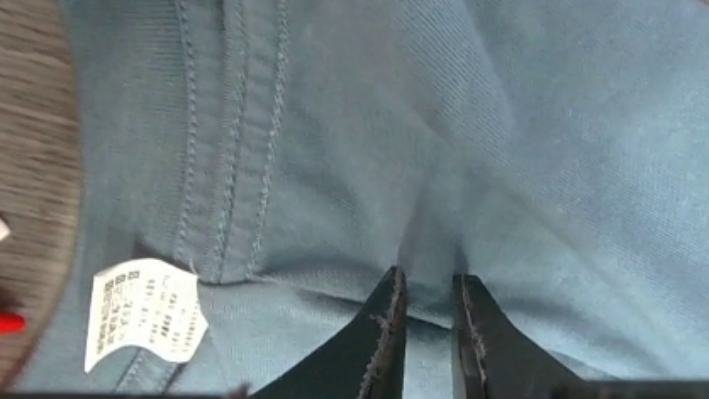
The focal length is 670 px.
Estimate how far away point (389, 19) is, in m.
0.123
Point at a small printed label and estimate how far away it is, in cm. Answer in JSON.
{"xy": [146, 306], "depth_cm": 15.1}
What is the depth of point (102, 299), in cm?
14.9
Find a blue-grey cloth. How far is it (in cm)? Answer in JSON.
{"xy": [357, 60], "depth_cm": 12.8}
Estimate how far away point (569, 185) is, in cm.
14.4
